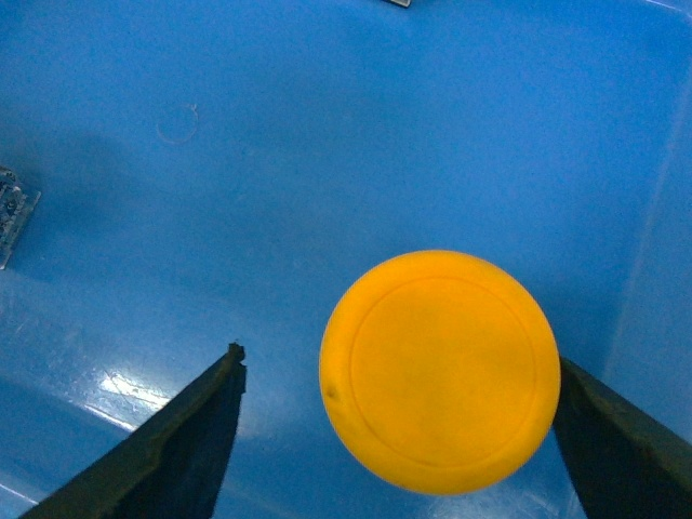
To line the gripper up with the yellow cap @ x=440, y=371, it needs to move 0.005 m to the right.
